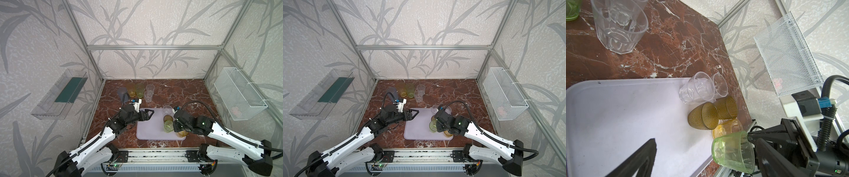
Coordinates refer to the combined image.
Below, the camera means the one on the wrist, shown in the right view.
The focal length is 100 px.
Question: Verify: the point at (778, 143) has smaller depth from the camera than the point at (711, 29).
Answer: Yep.

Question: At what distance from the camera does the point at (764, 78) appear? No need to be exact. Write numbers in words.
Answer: Sixty-five centimetres.

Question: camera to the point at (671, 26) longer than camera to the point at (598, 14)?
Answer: Yep.

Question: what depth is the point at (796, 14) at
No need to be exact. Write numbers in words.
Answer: Fifty-three centimetres.

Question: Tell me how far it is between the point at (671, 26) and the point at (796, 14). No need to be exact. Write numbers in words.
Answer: Sixty-four centimetres.

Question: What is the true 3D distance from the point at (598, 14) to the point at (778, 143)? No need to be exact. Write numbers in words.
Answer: Thirty-nine centimetres.

